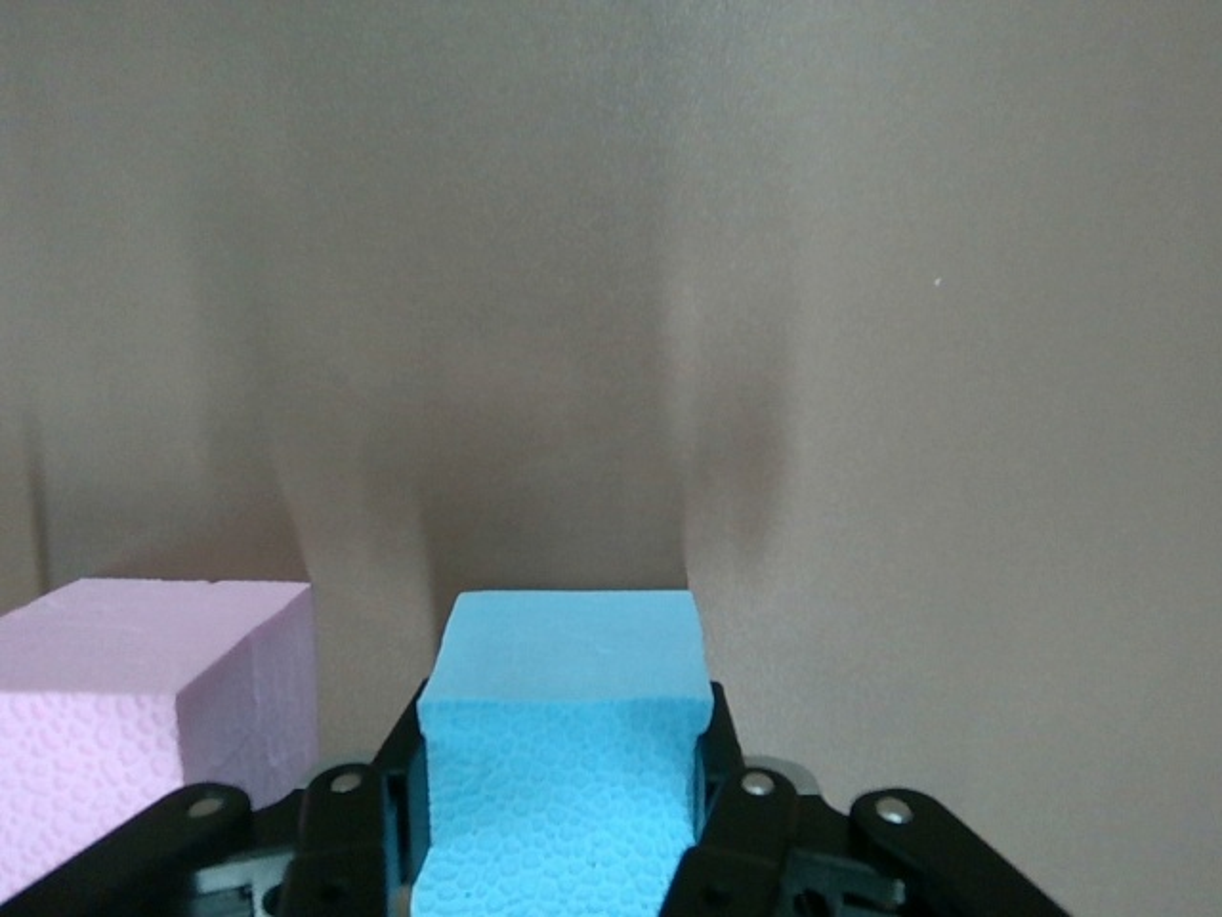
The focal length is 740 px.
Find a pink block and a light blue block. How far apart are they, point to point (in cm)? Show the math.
Pink block: pixel (142, 686), depth ≈ 13.3 cm
Light blue block: pixel (566, 705), depth ≈ 13.1 cm
Difference across the image ≈ 7.7 cm
Depth difference = 13.3 - 13.1 = 0.2 cm
Distance = √(difference across the image² + depth difference²) = √(7.7² + 0.2²) = 7.7 cm
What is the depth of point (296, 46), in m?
0.168
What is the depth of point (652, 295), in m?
0.177
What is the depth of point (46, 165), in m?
0.172
